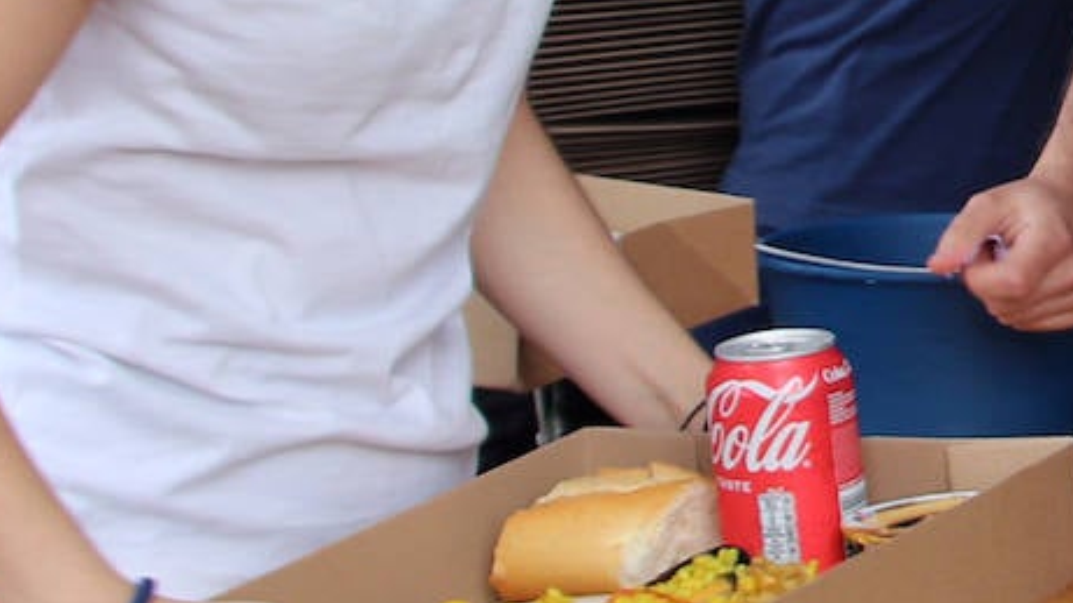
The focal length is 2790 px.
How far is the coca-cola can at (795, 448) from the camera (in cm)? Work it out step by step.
Endpoints: (772, 328), (797, 564)
True size ≈ 12.5 cm
Size in the image = √((797 - 772)² + (564 - 328)²) = 237 px
Depth = focal length · true size / size in the image = 2790 · 12.5 / 237 = 147.2 cm
